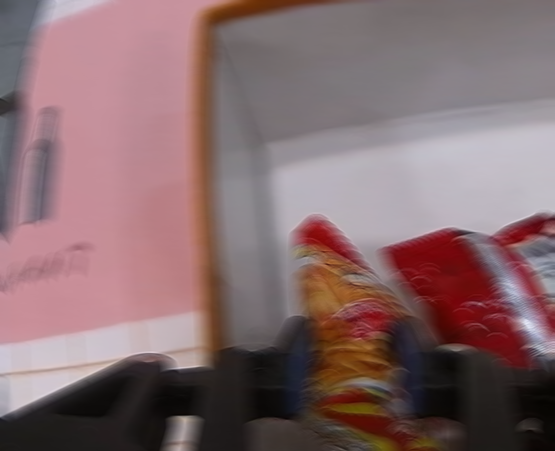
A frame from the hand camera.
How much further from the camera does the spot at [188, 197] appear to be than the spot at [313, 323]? 139 mm
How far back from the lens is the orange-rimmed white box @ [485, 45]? 215 mm
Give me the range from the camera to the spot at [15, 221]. 311 mm
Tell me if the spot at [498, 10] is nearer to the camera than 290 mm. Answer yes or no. yes
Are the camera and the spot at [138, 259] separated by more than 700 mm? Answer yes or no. no
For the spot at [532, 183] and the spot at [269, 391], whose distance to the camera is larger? the spot at [532, 183]
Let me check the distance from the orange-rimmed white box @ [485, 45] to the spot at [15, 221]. 326 mm
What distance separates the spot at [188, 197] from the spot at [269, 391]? 199 mm
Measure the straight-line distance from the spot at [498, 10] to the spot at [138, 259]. 238 mm
